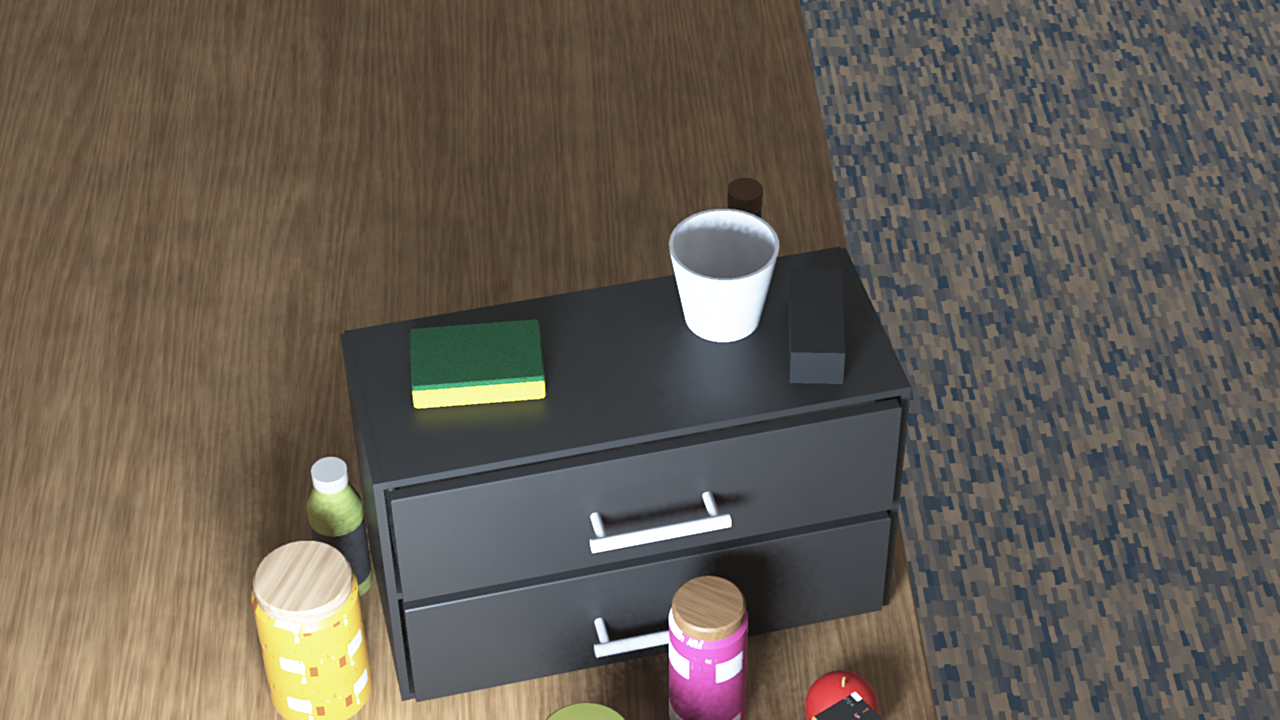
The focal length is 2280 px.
How far into the scene is point (41, 122), counting from the camera? No need to be exact. Answer in a sentence. The estimated depth of point (41, 122) from the camera is 250 cm.
If I'm looking through this camera, how far away is point (375, 191)? No need to be exact. Answer in a sentence. Judging by eye, point (375, 191) is 241 cm from the camera.
From point (41, 122), how far is the jar located at (311, 632)? No need to be exact. Answer in a sentence. The jar located at (311, 632) lies at a distance from point (41, 122) of about 92 cm.
At what distance from the camera does the sponge located at (476, 363) appear? No need to be exact. Answer in a sentence. From the viewpoint of this photo, the sponge located at (476, 363) is 180 cm away.
Measure the sponge located at (476, 363) to the cup located at (723, 257), straight line. No need to be exact. Answer in a sentence. Measured point to point, the sponge located at (476, 363) and the cup located at (723, 257) are 23 cm apart.
depth from camera for the cup located at (723, 257)
No need to be exact. Answer in a sentence. From the viewpoint of this photo, the cup located at (723, 257) is 187 cm away.
The jar located at (311, 632) or point (463, 203): which one is nearer the camera? Answer in a sentence. Checking the jar located at (311, 632) against point (463, 203), the one with less depth is the jar located at (311, 632).
Find the depth of point (1073, 322). No need to be exact. Answer in a sentence. The distance between the lens and point (1073, 322) is 355 cm.
